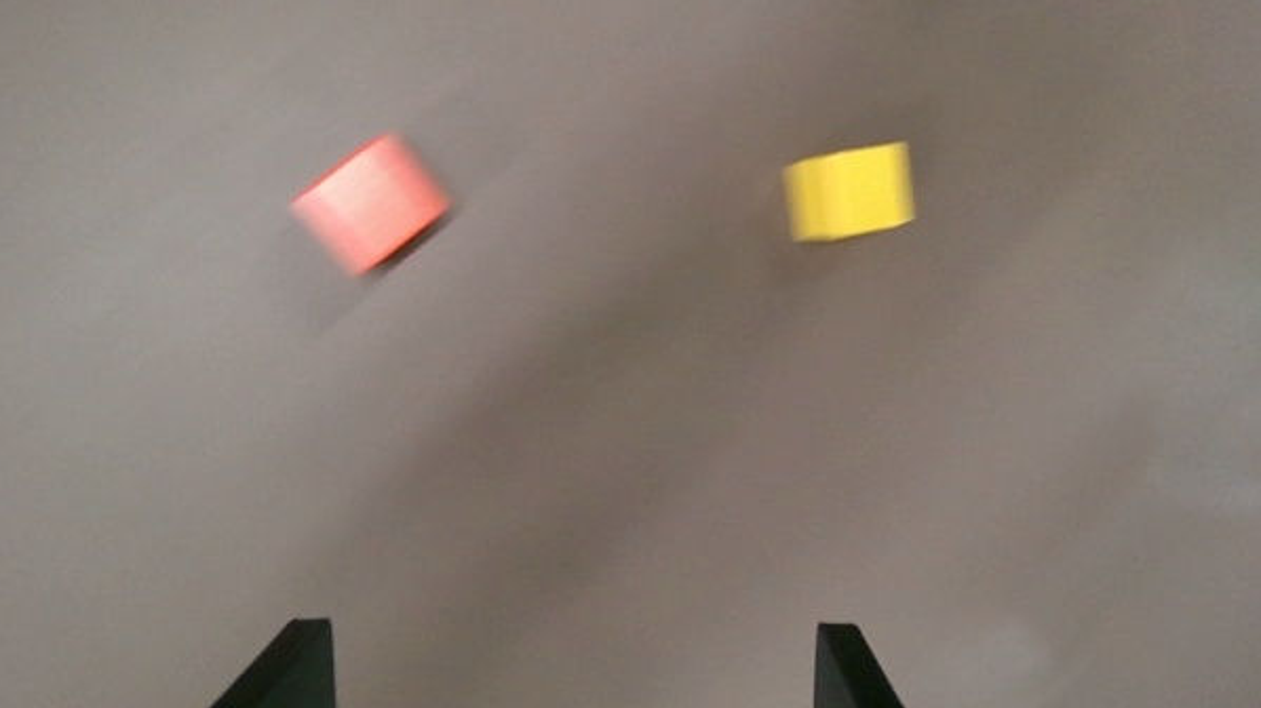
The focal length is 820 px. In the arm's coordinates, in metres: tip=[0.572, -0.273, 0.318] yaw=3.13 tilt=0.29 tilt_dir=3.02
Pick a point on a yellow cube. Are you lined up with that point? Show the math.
Yellow cube: at (848, 194)
Where the gripper would land: (453, 374)
Error right in the picture ≈ 0.242 m
Error up in the picture ≈ 0.103 m
Picture right, in the arm's axes = (cos(yaw), sin(yaw)) = (cos(3.13), sin(3.13)) = (-1.000, 0.012)
Picture up, in the arm's axes = (-sin(yaw), cos(yaw)) = (-0.012, -1.000)
Move = error right * picture right + error up * picture up = 0.242 * (-1.000, 0.012) + 0.103 * (-0.012, -1.000) = (-0.243, -0.100) m
Goal = tip + move = (0.572, -0.273) + (-0.243, -0.100) = (0.329, -0.373) m
Length of the move = sqrt((-0.243)^2 + (-0.100)^2) = 0.263 m
Lined up (within 0.02 m)? 0.263 >= 0.02, so no
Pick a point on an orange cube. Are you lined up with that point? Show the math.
Orange cube: at (370, 203)
Where the gripper would land: (453, 374)
Error right in the picture ≈ -0.041 m
Error up in the picture ≈ 0.098 m
Picture right, in the arm's axes = (cos(yaw), sin(yaw)) = (cos(3.13), sin(3.13)) = (-1.000, 0.012)
Picture up, in the arm's axes = (-sin(yaw), cos(yaw)) = (-0.012, -1.000)
Move = error right * picture right + error up * picture up = -0.041 * (-1.000, 0.012) + 0.098 * (-0.012, -1.000) = (0.040, -0.098) m
Goal = tip + move = (0.572, -0.273) + (0.040, -0.098) = (0.612, -0.371) m
Length of the move = sqrt(0.040^2 + (-0.098)^2) = 0.106 m
Lined up (within 0.02 m)? 0.106 >= 0.02, so no
